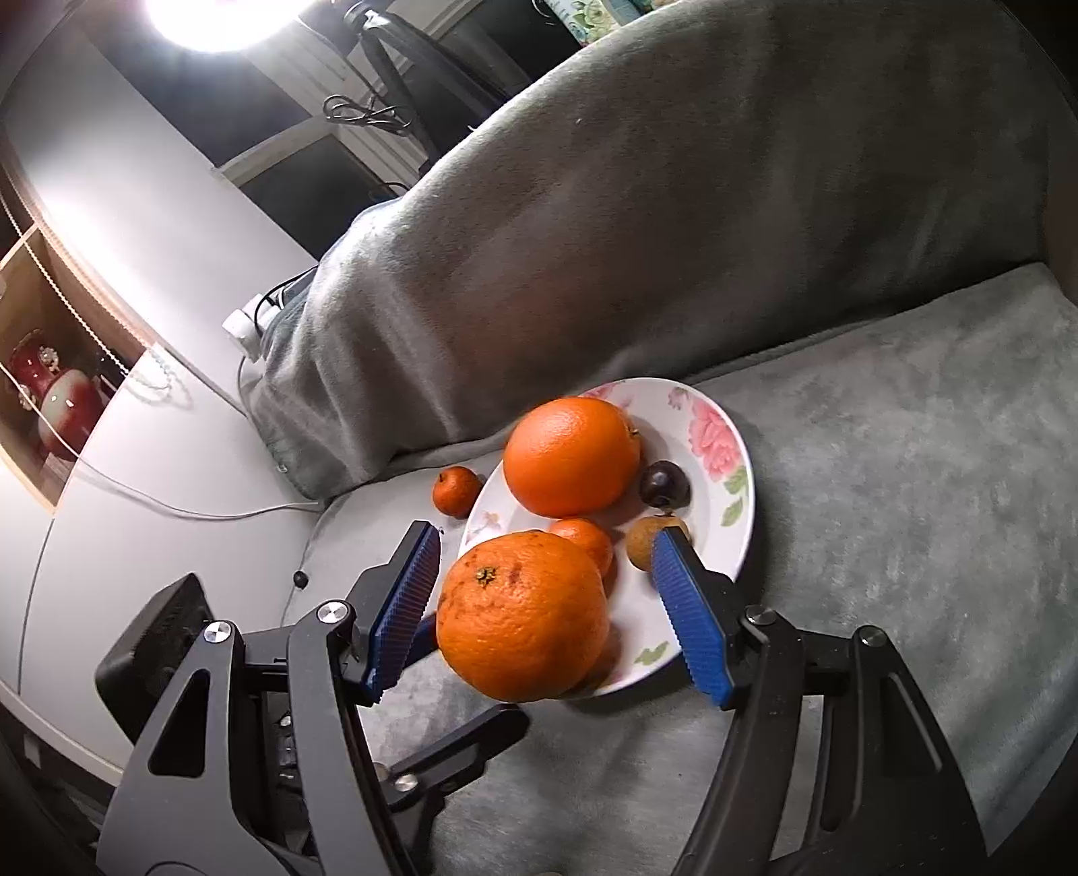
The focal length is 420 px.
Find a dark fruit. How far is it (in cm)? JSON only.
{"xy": [664, 484], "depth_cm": 19.4}
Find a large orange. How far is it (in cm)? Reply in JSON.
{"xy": [522, 606], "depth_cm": 13.5}
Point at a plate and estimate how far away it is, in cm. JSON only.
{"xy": [682, 427], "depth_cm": 20.6}
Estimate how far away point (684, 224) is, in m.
0.180
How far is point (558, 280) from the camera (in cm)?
22.3
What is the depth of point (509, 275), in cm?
22.6
